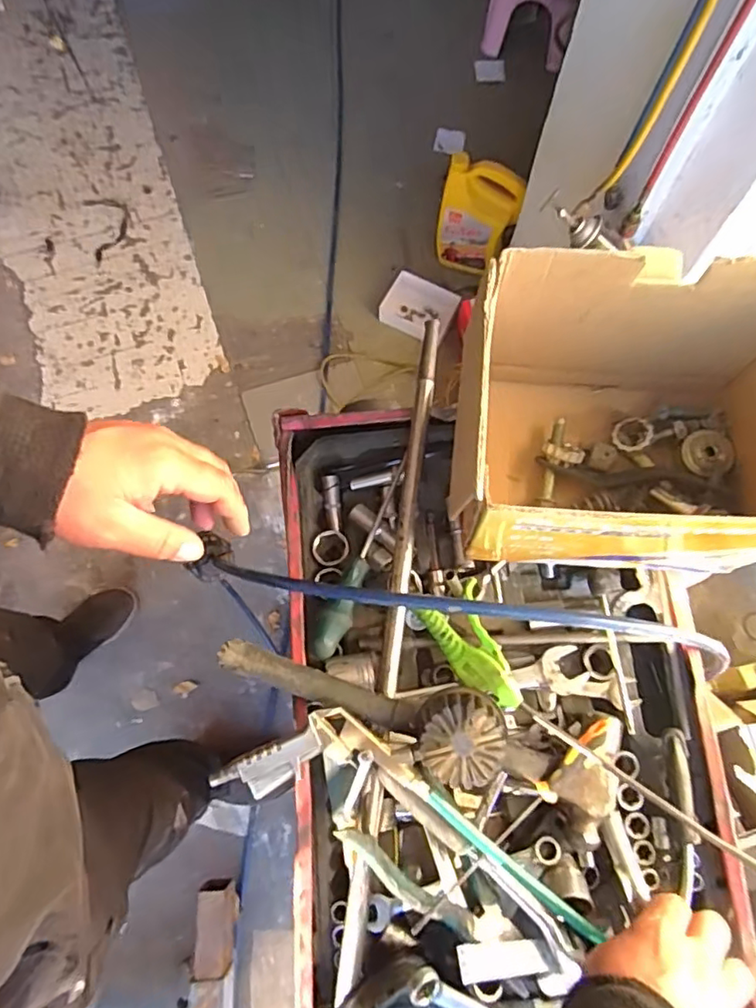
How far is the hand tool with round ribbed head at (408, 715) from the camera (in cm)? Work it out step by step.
Opposite edges: (230, 640), (491, 782)
Actual span ≈ 25.0 cm
Span in the image = √((491 - 230)² + (782 - 640)²) = 297 px
Focal length ≈ 590 px
Depth = focal length × actual span / span in the image = 590 × 25.0 / 297 = 49.7 cm
